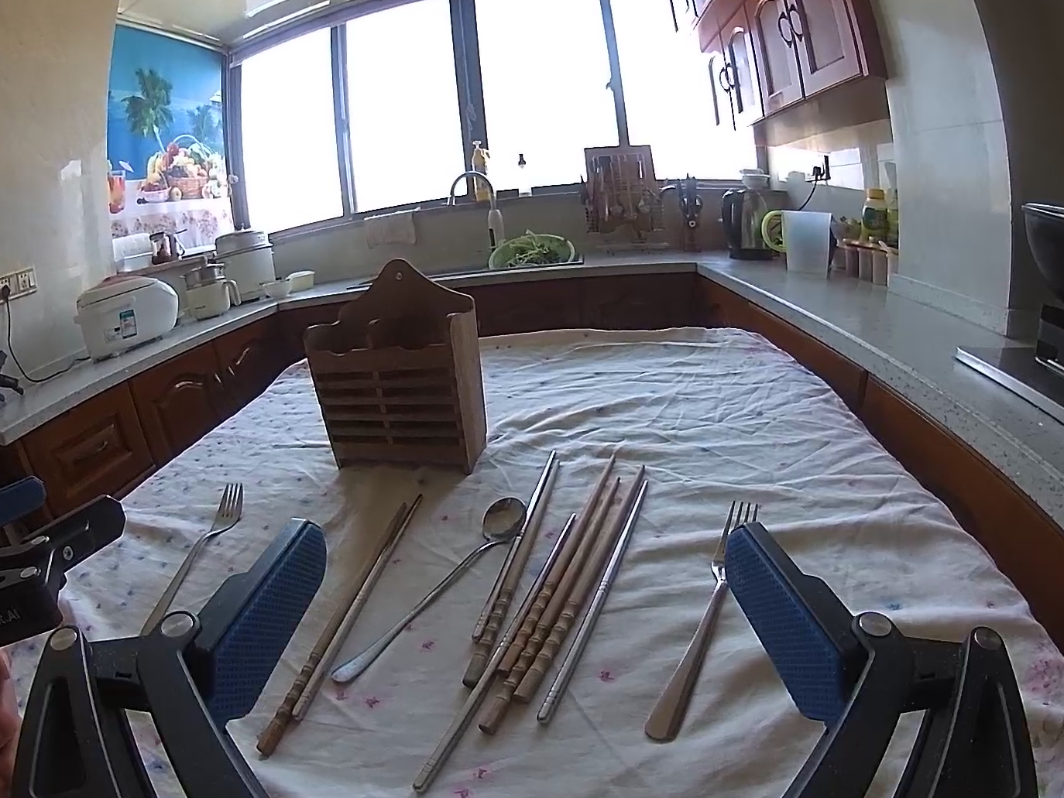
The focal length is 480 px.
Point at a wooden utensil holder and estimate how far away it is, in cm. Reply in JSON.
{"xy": [395, 368], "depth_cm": 39.5}
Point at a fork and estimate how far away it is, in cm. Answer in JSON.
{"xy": [666, 718], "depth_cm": 17.2}
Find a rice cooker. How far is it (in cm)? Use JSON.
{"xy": [128, 313], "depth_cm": 103.1}
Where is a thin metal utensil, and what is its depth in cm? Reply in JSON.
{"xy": [502, 518], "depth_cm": 32.8}
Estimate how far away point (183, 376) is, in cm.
109.7
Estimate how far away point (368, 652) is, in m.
0.227
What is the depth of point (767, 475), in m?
0.350
